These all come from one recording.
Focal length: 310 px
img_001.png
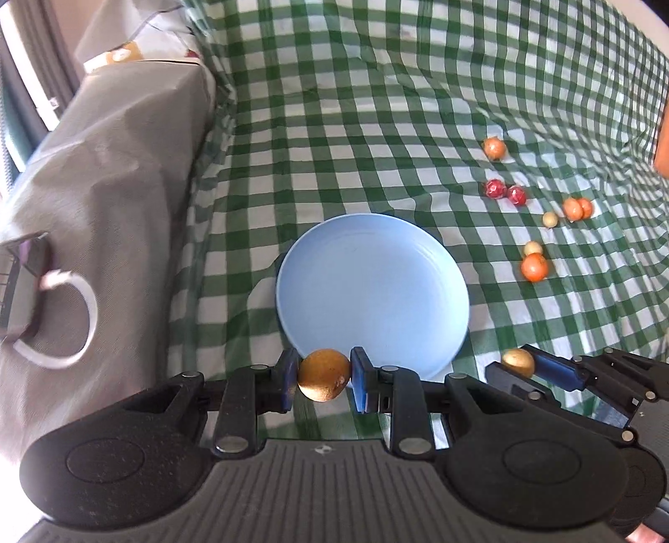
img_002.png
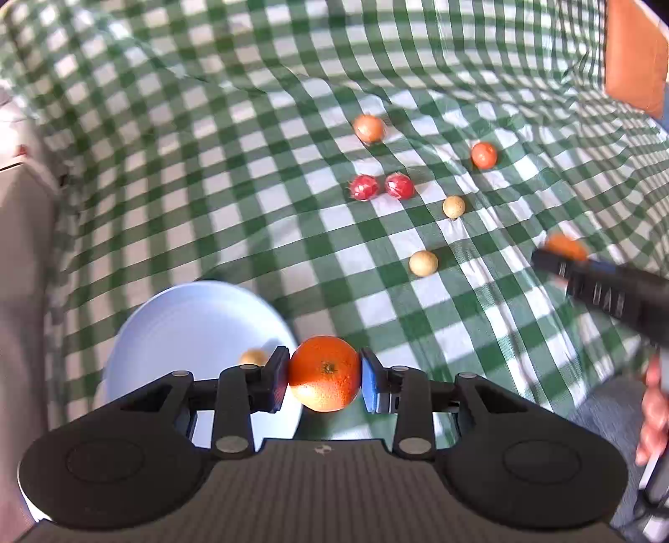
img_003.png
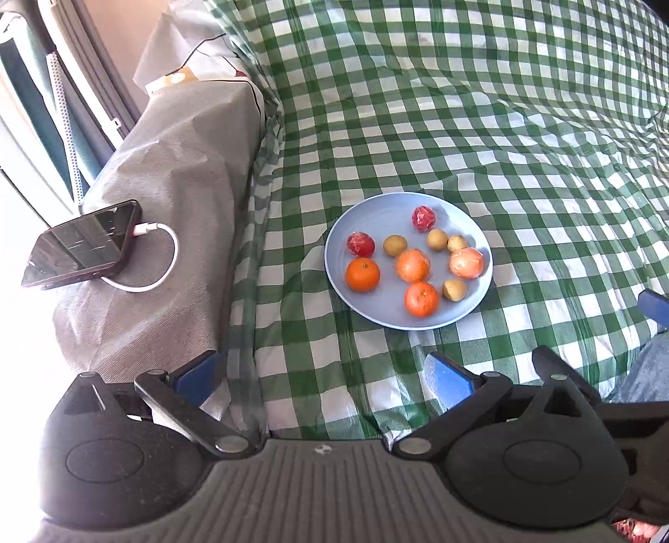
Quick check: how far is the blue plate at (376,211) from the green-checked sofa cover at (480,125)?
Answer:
around 33.3 cm
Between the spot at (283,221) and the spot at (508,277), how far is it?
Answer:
around 31.1 cm
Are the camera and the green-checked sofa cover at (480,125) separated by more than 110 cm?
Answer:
nope
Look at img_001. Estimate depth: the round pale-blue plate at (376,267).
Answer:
around 33.9 cm
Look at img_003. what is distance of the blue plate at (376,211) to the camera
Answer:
around 40.3 cm
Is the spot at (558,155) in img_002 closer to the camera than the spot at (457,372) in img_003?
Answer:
nope
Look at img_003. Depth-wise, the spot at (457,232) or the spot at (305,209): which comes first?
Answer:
the spot at (457,232)
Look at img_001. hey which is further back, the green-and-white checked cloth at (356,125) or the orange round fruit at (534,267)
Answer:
the green-and-white checked cloth
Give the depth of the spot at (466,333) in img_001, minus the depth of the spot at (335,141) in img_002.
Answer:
-11.2 cm
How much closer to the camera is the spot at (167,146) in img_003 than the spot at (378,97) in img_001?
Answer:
16.4 cm
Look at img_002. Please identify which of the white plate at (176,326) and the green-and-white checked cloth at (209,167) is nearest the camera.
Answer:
the white plate
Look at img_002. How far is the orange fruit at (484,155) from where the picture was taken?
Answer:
around 35.8 cm
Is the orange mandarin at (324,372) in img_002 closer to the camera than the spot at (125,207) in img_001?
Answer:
yep
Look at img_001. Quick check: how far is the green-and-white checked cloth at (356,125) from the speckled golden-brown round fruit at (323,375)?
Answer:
around 45.8 cm
